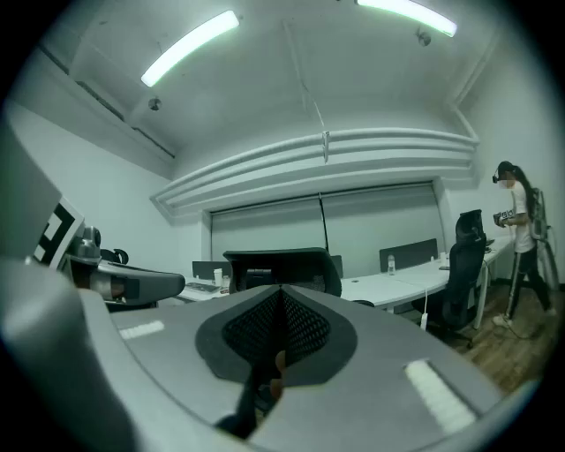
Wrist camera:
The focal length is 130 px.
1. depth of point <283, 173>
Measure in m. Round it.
Roughly 1.49m.
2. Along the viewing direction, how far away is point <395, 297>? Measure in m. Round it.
About 0.60m from the camera.
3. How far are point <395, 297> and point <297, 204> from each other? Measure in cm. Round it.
Around 139cm.
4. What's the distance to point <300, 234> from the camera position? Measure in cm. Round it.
Around 164cm.
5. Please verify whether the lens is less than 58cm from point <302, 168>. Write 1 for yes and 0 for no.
0
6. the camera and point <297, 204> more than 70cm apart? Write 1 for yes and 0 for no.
1
